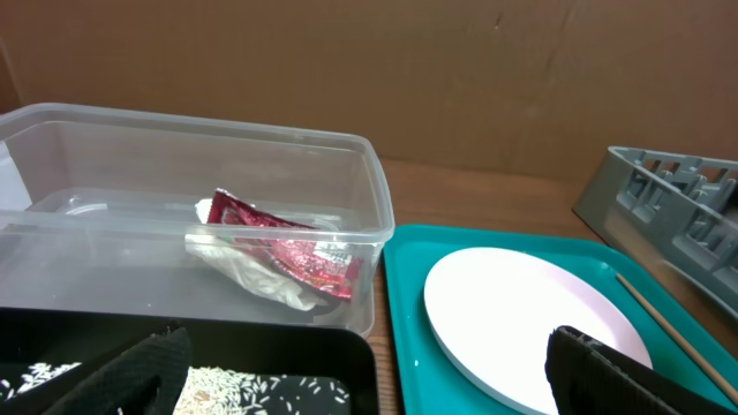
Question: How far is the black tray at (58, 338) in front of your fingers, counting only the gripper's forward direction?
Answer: 10.4 centimeters

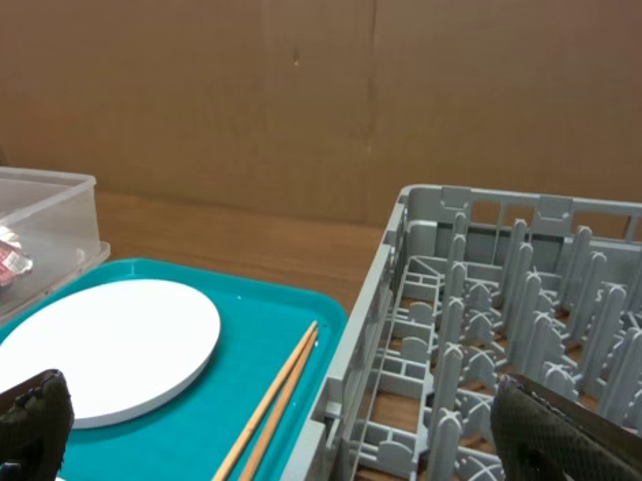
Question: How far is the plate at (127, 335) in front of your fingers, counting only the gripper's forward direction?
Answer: 26.1 centimeters

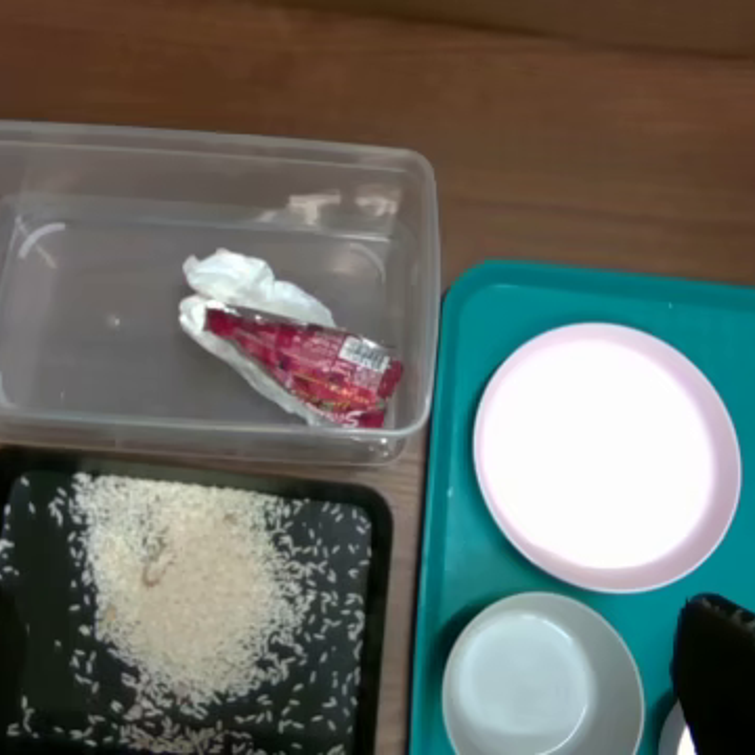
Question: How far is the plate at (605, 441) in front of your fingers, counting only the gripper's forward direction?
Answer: 34.7 centimeters

